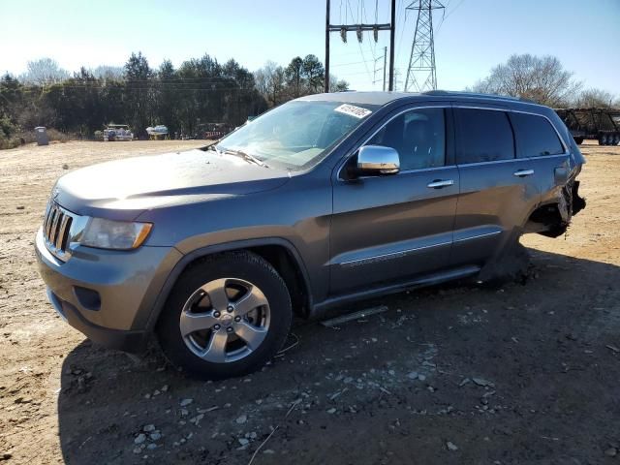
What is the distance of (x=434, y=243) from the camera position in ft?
12.8

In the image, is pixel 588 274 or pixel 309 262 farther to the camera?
pixel 588 274

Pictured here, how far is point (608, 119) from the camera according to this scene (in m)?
37.3

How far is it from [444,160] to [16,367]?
352 cm

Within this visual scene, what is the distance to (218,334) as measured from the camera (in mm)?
2990

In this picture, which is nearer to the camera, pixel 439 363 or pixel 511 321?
pixel 439 363

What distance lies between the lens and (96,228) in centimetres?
268

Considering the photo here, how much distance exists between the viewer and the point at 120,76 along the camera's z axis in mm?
73250

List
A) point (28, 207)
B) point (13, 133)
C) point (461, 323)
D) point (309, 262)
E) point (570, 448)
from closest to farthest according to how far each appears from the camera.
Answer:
point (570, 448)
point (309, 262)
point (461, 323)
point (28, 207)
point (13, 133)

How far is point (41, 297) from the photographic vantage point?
14.0 ft

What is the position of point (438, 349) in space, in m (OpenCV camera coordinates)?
(0.97, 0.88, 3.58)

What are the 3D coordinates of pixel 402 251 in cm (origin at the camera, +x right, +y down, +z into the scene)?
(72, 15, 369)

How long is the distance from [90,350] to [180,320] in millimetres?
1033

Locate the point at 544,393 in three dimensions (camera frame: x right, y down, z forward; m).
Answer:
(1.51, 1.04, 3.05)

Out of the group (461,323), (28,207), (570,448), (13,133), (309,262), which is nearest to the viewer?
(570,448)

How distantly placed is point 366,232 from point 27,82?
76074 mm

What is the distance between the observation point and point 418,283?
155 inches

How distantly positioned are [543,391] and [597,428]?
0.39 m

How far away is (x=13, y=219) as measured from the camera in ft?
23.8

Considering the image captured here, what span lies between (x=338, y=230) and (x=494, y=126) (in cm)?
204

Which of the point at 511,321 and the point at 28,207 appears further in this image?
the point at 28,207

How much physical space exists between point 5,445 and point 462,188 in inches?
140

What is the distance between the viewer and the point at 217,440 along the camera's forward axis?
2.56 m
